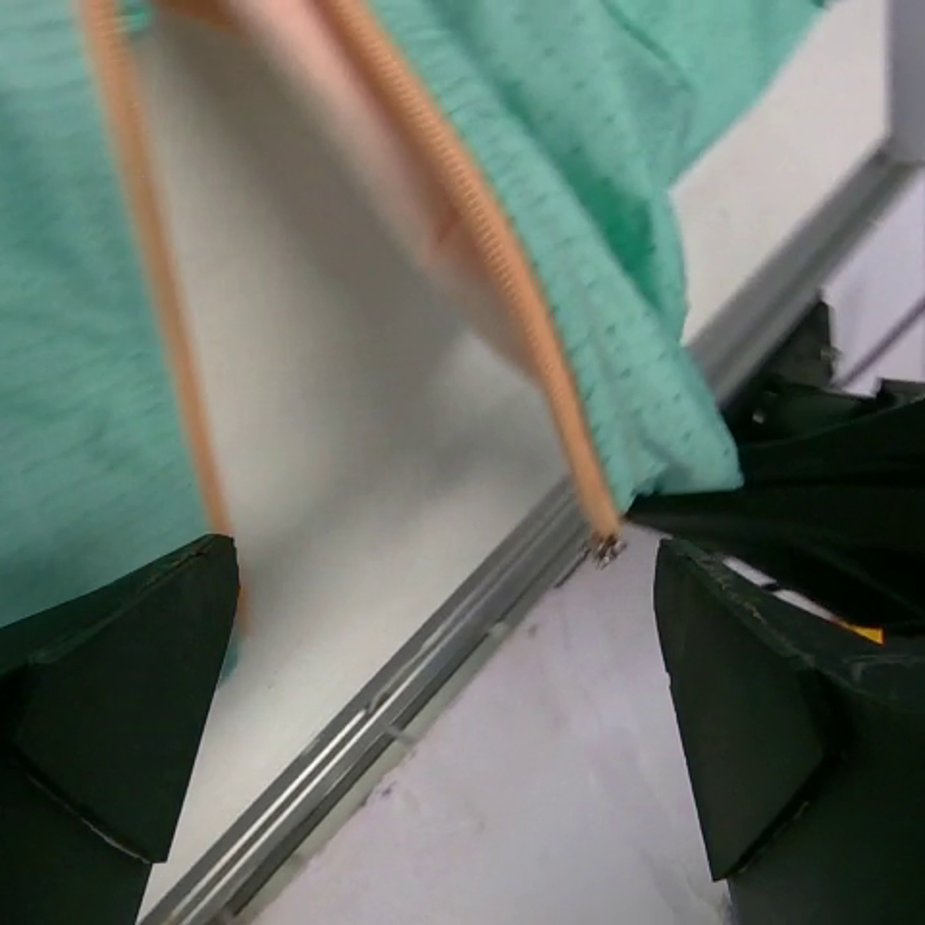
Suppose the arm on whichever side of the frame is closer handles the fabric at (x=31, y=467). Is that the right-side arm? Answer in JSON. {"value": "no"}
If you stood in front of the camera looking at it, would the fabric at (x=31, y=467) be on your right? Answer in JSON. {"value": "yes"}
